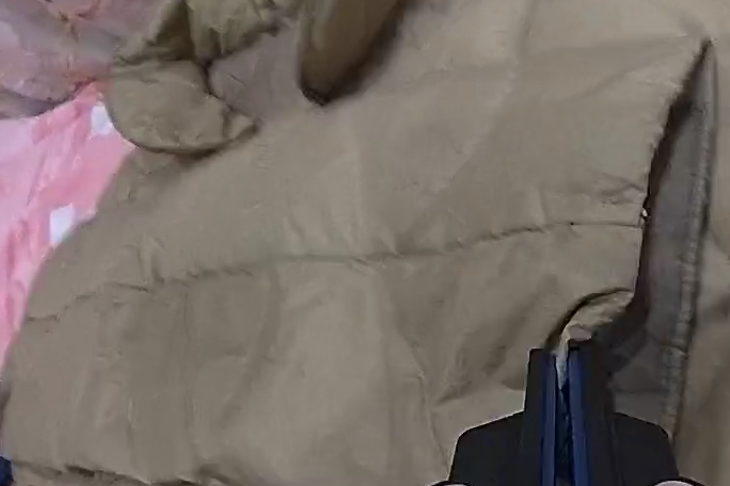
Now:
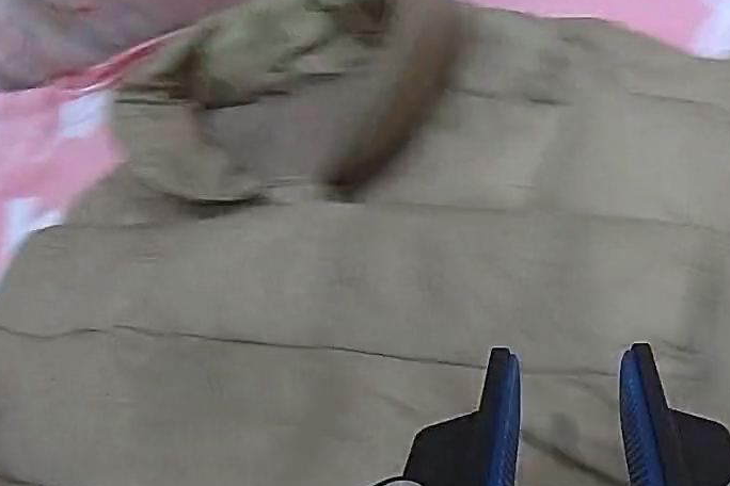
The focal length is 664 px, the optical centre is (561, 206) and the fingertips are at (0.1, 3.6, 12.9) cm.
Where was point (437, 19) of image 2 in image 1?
out of view
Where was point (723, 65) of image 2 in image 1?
out of view
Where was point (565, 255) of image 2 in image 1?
[560, 99]
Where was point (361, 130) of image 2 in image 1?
[312, 24]
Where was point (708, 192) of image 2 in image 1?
out of view
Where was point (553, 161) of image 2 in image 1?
[540, 6]
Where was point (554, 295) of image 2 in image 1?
[553, 145]
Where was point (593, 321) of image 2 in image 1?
[602, 162]
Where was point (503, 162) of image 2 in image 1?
[488, 23]
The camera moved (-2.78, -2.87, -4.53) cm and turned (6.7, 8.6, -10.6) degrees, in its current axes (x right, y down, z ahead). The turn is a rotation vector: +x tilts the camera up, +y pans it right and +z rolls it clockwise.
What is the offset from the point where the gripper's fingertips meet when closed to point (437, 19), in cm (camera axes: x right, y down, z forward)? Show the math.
Match in image 1: out of view, so can't triangulate
Depth: about 30.8 cm
Right of the camera: about -6.0 cm
Down from the camera: about -9.0 cm
From the fingertips = (right, down, depth) - fingertips = (-6.0, -9.0, 30.8) - (0.1, 3.6, 12.9) = (-6.1, -12.6, 17.9) cm
Between the fingers? no
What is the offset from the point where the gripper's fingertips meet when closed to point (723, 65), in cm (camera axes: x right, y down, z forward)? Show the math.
Match in image 1: out of view, so can't triangulate
Depth: about 27.9 cm
Right of the camera: about 7.0 cm
Down from the camera: about -6.1 cm
From the fingertips = (right, down, depth) - fingertips = (7.0, -6.1, 27.9) - (0.1, 3.6, 12.9) = (6.9, -9.7, 15.0) cm
Between the fingers? no
